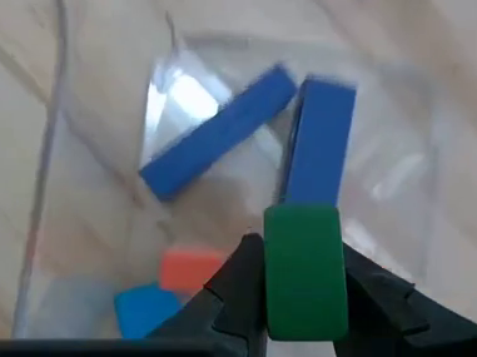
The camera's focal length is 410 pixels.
Operator: Please work out how wide the short green block at column 303, row 269 is.
Robot: 15 millimetres.
Operator: Give me the longest visible dimension of the short green block at column 303, row 269.
(A) 15 millimetres
(B) 25 millimetres
Robot: B
Operator: Quick one: depth of the short green block at column 303, row 269?
(A) 33 millimetres
(B) 51 millimetres
(C) 122 millimetres
(D) 79 millimetres
Robot: D
